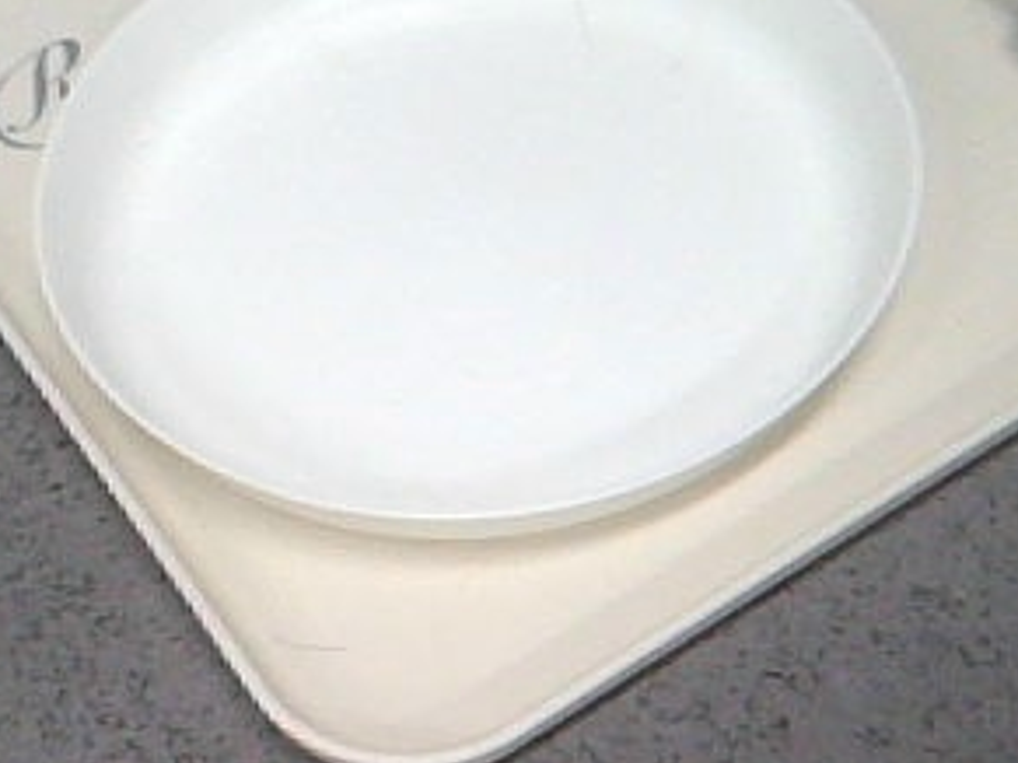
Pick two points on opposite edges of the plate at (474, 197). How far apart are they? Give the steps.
Physical span ~ 18.2 cm
Edges: (40, 206), (914, 206)
Span in the image = 914 - 40 = 874 px
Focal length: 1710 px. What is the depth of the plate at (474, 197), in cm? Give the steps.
Depth = focal length * physical span / span in the image = 1710 * 18.2 / 874 = 35.6 cm
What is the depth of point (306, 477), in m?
0.341
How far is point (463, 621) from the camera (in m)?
0.322
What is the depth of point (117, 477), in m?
0.336
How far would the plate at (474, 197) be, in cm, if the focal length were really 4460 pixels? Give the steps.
Depth = focal length * physical span / span in the image = 4460 * 18.2 / 874 = 92.9 cm
